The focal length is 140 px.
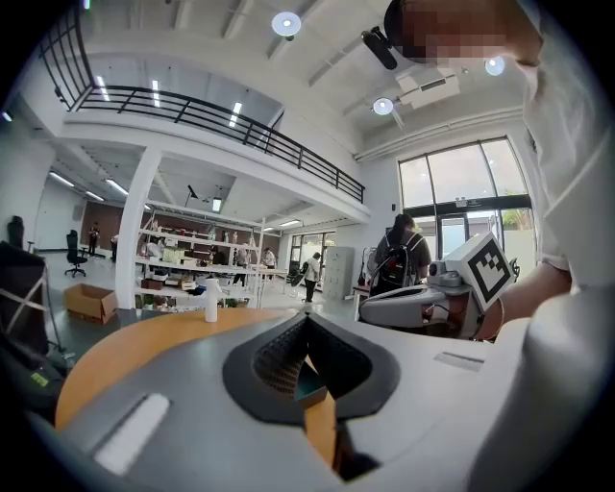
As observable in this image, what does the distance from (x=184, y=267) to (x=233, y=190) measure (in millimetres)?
2145

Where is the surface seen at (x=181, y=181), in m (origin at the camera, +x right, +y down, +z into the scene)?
(-3.080, -1.541, 2.696)

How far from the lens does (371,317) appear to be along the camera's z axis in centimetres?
15.7

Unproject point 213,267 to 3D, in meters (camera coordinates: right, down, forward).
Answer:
(-1.488, 0.368, 2.048)

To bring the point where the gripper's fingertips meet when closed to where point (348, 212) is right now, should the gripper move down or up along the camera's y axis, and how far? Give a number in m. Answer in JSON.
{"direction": "up", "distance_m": 0.901}

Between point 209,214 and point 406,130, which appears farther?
point 406,130

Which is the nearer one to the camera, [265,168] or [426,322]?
[426,322]

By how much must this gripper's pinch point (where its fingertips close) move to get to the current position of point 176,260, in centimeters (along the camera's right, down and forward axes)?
(-192.7, 18.8, 157.5)

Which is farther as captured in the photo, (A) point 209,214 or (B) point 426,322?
(A) point 209,214

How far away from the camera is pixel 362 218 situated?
4.193 meters

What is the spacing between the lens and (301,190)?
2.816 m

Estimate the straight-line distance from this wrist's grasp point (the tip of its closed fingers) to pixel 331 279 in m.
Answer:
4.679

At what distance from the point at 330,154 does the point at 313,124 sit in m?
1.002

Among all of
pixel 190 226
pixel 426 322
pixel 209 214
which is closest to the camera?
pixel 426 322

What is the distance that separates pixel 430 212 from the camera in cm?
317.2

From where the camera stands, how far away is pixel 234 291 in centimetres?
234.1

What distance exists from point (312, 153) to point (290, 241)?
346.6cm

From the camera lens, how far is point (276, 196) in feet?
11.975

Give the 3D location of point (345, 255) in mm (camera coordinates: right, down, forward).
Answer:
(1151, 330, 4370)

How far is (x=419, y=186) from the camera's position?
3.464m

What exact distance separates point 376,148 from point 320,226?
3.429 m

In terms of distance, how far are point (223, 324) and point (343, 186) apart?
448.2 cm

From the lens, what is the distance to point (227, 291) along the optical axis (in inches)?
88.41

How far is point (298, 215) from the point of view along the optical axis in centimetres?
498.2

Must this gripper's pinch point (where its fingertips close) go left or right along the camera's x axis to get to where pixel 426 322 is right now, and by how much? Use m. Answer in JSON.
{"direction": "right", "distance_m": 0.122}

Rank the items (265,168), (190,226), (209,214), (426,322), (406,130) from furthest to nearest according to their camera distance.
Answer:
1. (190,226)
2. (406,130)
3. (265,168)
4. (209,214)
5. (426,322)

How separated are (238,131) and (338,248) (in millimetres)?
4050
